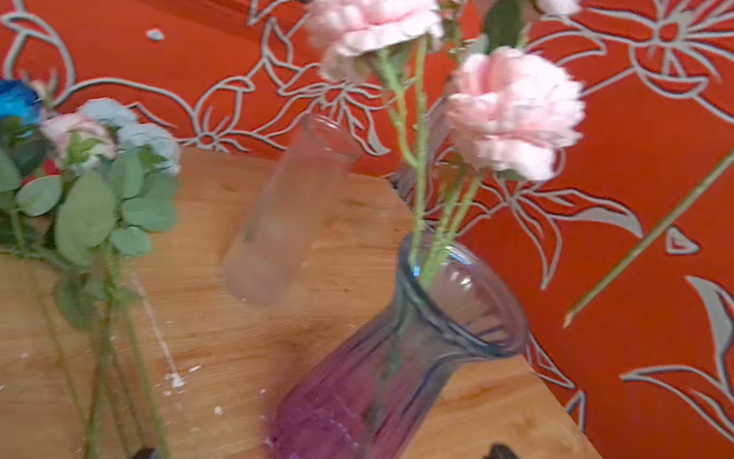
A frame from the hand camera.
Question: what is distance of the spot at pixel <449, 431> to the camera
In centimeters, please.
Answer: About 52.3cm.

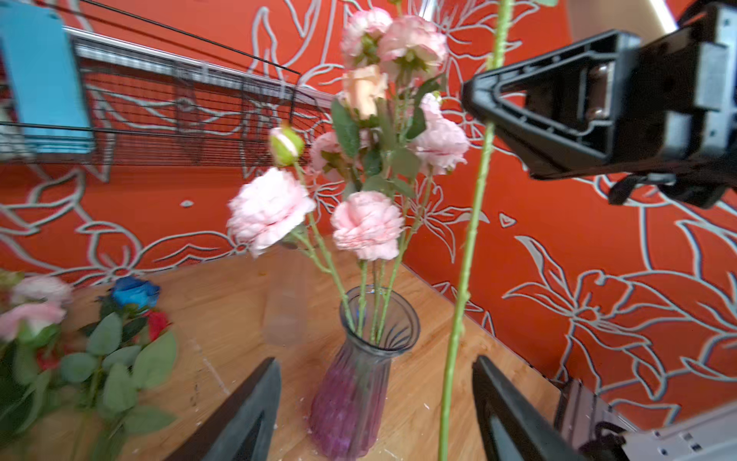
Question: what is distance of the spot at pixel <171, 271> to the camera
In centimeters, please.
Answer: About 56.5cm.

